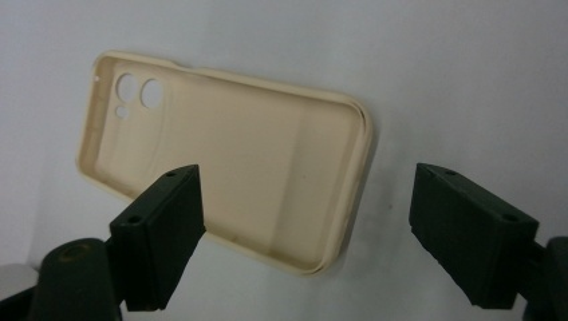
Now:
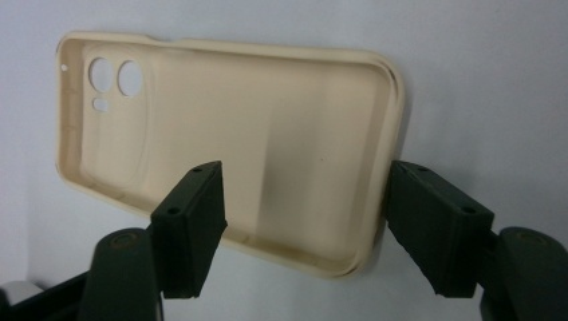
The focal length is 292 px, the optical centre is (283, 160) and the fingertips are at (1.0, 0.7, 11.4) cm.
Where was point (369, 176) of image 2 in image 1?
[339, 193]
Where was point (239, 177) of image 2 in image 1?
[232, 184]
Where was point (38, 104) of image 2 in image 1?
[67, 107]
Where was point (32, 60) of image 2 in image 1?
[69, 70]
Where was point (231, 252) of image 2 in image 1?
[221, 249]
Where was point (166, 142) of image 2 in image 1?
[175, 150]
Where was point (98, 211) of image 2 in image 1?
[107, 204]
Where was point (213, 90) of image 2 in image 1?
[220, 111]
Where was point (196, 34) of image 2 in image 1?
[213, 64]
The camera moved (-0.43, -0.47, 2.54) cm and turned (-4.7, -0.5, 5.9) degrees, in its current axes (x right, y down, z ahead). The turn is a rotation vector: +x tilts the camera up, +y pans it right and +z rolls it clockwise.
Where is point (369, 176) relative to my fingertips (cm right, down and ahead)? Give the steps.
Same point in image 1: (339, 193)
Lens distortion: small
Without the rotation = (339, 193) rotated by (4.7, 0.5, -5.9) degrees = (343, 163)
Parallax in x = 343 - 369 = -26 px
Pixels from centre = 343 - 283 = 60 px
Depth = (focal length × move right - pixels from centre × move ahead) / parallax = (292 × (-0.43) - 60 × 2.54) / (-26) = (-125.56 - 152.4) / (-26) = -277.96 / (-26) = 10.7 cm
Right of the camera = (x - centre x) × depth / focal length = (369 - 283) × 10.7 / 292 = 3.2 cm
Down from the camera = (y - centre y) × depth / focal length = (176 - 160) × 10.7 / 292 = 0.6 cm
From the fingertips = (right, down, depth) - fingertips = (3.2, 0.6, 10.7) - (1.0, 0.7, 11.4) = (2.2, -0.1, -0.7) cm
Between the fingers? maybe
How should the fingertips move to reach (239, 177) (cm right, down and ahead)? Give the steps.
Same point in image 1: (232, 184)
Lens distortion: small
Without the rotation = (232, 184) rotated by (4.7, 0.5, -5.9) degrees = (236, 165)
Parallax in y = 165 - 177 = -12 px
Pixels from centre = 165 - 160 = 5 px
Depth = (focal length × move down - pixels from centre × move ahead) / parallax = (292 × (-0.47) - 5 × 2.54) / (-12) = (-137.24 - 12.7) / (-12) = -149.94 / (-12) = 12.5 cm
Right of the camera = (x - centre x) × depth / focal length = (239 - 283) × 12.5 / 292 = -1.9 cm
Down from the camera = (y - centre y) × depth / focal length = (177 - 160) × 12.5 / 292 = 0.7 cm
From the fingertips = (right, down, depth) - fingertips = (-1.9, 0.7, 12.5) - (1.0, 0.7, 11.4) = (-2.9, 0.0, 1.1) cm
Between the fingers? maybe
